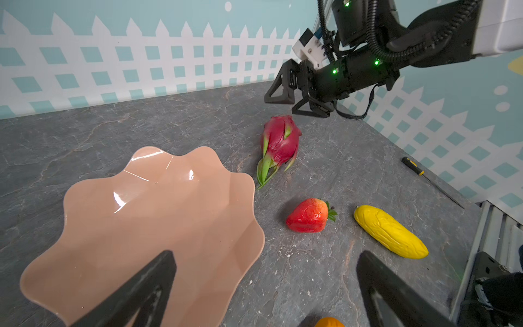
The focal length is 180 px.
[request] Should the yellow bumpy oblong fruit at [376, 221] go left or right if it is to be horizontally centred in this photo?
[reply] left
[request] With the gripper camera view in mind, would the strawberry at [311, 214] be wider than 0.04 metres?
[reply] yes
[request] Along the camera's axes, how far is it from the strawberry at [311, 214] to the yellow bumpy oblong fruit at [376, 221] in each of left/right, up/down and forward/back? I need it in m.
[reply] right by 0.131 metres, then down by 0.025 metres, then forward by 0.037 metres
